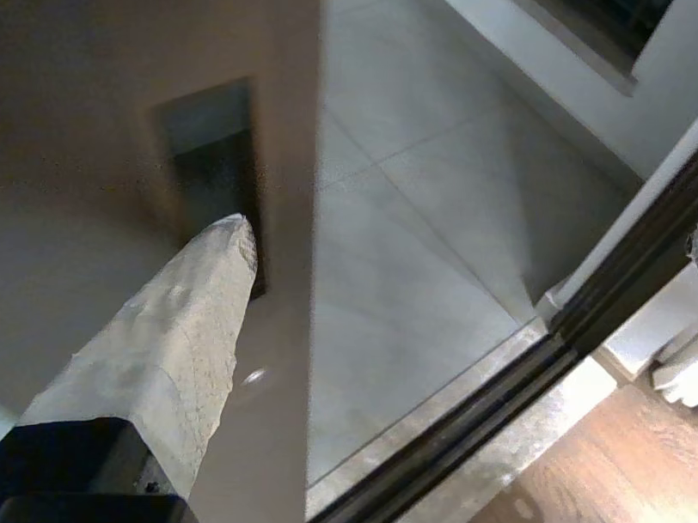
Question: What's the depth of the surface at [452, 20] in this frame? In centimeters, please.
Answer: 171.3

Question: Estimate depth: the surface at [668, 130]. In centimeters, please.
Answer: 133.5

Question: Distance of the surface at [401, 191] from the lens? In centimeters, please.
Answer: 143.5

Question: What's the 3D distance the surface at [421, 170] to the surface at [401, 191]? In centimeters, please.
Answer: 9.0

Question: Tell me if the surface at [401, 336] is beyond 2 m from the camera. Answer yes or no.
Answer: no

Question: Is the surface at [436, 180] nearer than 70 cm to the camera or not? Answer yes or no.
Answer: no

